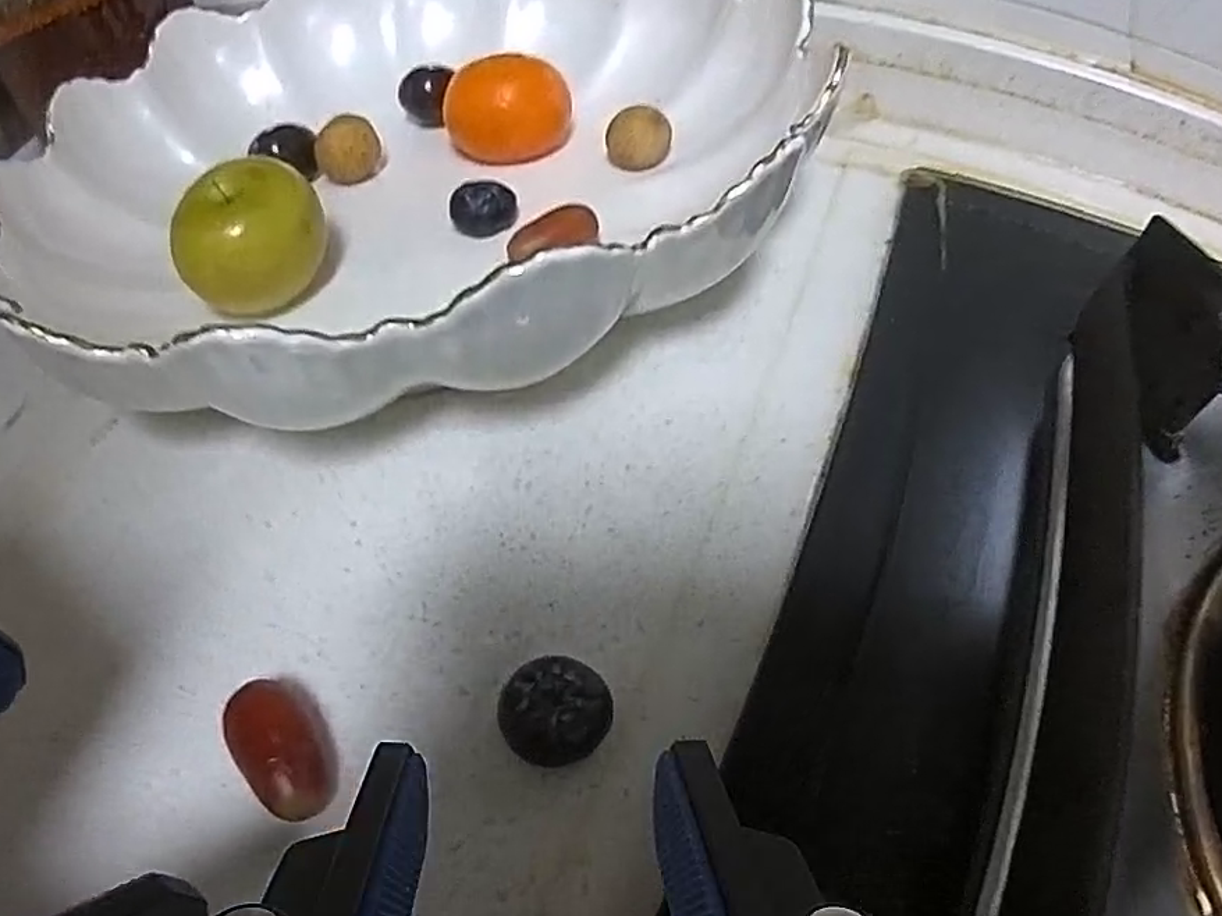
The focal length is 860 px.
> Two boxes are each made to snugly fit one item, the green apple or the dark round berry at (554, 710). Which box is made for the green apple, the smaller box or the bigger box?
The bigger box
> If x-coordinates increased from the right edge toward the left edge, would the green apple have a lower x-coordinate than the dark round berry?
No
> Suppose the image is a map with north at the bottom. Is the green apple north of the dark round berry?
No
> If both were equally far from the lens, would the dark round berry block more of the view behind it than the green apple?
No
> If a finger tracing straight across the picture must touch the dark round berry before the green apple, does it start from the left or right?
Right
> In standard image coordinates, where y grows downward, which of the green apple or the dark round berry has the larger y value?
The dark round berry
